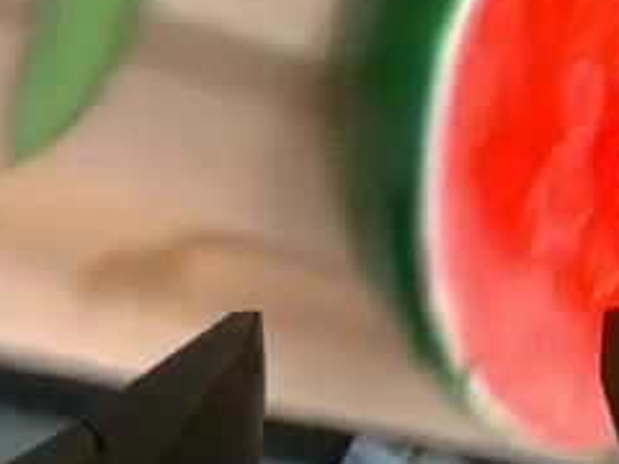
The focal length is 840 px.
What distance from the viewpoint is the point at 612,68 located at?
14.3 centimetres

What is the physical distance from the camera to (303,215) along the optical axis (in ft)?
0.595

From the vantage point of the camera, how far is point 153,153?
0.171 m

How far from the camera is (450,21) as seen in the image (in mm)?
130

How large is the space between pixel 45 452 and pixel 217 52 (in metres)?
0.101

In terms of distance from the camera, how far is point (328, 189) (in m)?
0.177

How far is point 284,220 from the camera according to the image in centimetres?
18.2

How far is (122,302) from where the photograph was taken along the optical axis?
19.7cm

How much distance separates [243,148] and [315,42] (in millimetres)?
28

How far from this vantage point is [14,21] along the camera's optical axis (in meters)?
0.152

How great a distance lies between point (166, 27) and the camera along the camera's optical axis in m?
0.153

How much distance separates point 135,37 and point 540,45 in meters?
0.073

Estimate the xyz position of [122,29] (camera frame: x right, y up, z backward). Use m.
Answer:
(-0.034, 0.037, -0.153)

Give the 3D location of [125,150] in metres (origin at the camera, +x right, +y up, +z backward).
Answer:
(-0.037, 0.017, -0.170)

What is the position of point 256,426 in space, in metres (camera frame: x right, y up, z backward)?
(-0.006, -0.022, -0.097)
